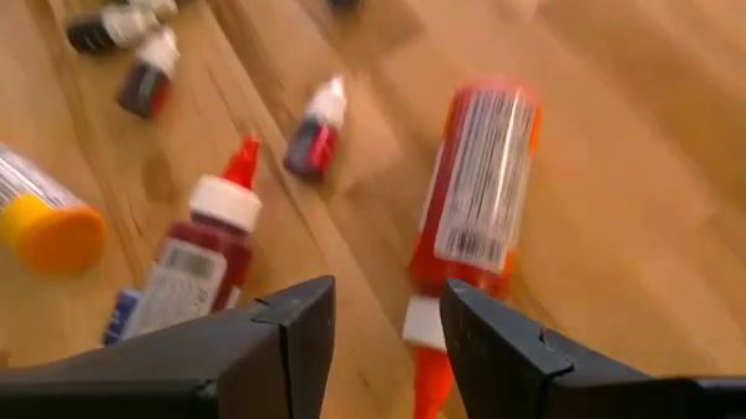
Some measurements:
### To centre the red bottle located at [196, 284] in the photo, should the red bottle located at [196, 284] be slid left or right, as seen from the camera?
Right

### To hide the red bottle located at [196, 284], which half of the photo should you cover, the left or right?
Left

